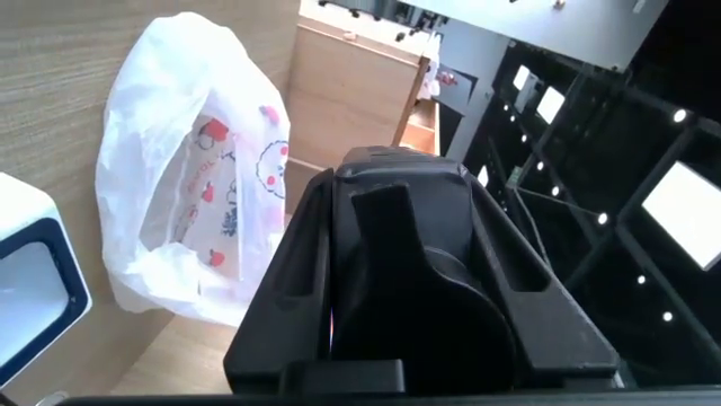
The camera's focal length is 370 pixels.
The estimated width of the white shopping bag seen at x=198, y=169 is 20 centimeters.
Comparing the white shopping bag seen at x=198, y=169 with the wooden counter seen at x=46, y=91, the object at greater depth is the white shopping bag.
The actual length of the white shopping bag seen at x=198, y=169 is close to 31 centimeters.
